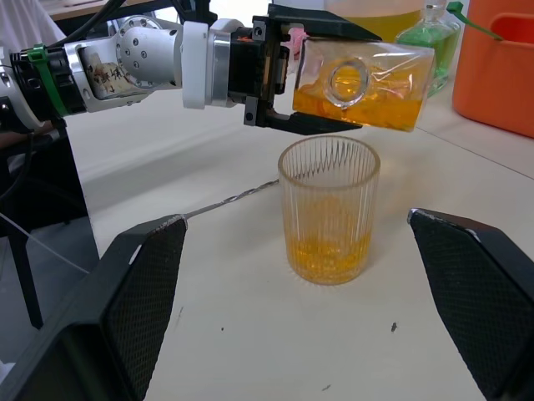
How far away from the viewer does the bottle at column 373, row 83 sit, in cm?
22 cm.
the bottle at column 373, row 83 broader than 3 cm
Yes.
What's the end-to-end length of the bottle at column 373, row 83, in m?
0.09 m.
